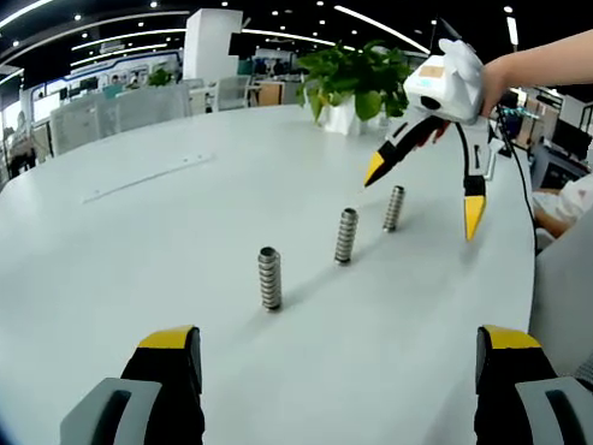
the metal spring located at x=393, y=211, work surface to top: 2.2 in
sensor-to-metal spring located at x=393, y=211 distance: 11.7 in
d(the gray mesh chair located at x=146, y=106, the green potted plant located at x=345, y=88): 32.3 in
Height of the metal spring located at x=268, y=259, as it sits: 2.3 in
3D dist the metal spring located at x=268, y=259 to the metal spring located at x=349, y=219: 3.5 in
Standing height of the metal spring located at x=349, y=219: 2.2 in
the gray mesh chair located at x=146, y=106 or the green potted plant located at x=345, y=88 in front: the green potted plant
